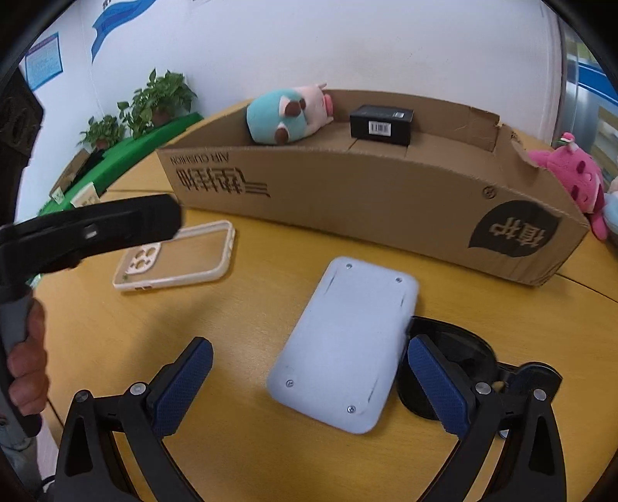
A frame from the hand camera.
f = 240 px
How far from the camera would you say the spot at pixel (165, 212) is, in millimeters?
79 millimeters.
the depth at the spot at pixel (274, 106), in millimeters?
282 millimeters.
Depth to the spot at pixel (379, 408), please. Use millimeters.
100 millimeters.
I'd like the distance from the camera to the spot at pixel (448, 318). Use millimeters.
146 millimeters.
